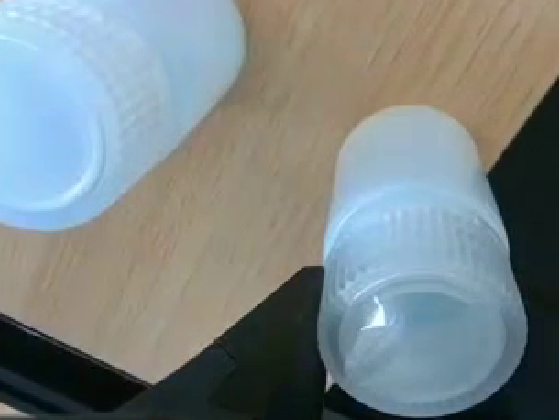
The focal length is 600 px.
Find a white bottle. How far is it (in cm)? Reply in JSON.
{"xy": [420, 321], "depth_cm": 8.9}
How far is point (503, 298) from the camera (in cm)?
8.7
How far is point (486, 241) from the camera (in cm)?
9.6
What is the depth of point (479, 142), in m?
0.142
